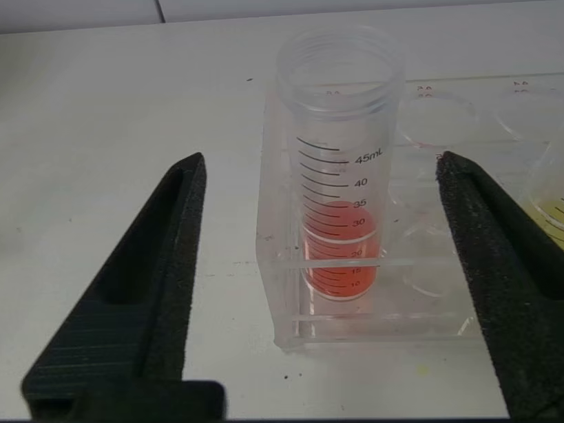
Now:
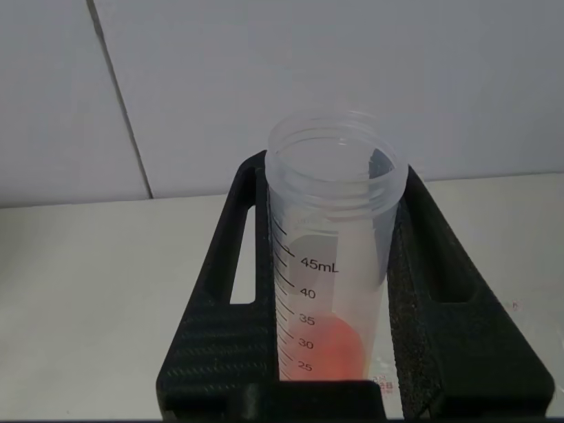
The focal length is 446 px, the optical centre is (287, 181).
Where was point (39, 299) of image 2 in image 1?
[38, 116]
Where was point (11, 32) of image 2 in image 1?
out of view
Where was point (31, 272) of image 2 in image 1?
[30, 92]
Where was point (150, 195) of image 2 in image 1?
[162, 20]
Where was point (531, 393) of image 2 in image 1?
on the gripper
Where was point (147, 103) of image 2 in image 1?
out of view
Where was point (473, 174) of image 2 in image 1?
out of view
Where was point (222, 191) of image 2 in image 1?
[243, 17]
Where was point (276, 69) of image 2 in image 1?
out of view
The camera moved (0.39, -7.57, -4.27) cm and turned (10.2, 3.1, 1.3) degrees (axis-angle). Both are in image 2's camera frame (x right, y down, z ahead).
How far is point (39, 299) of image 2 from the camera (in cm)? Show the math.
Same point in image 1: (38, 116)
Lens distortion: small
Without the rotation = (38, 116) rotated by (-10.2, -3.1, -1.3) degrees = (7, 201)
Disparity in y = 201 - 299 = -98 px
Pixels from centre = 201 - 181 = 20 px
Depth = (focal length · move down - pixels from centre · move ahead) / disparity = (446 · (-7.57) - 20 · (-4.27)) / (-98) = (-3376.22 - (-85.4)) / (-98) = -3290.82 / (-98) = 33.6 cm
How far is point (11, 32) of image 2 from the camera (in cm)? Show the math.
Same point in image 1: out of view, so can't triangulate
Depth by eye ≈ 31.1 cm
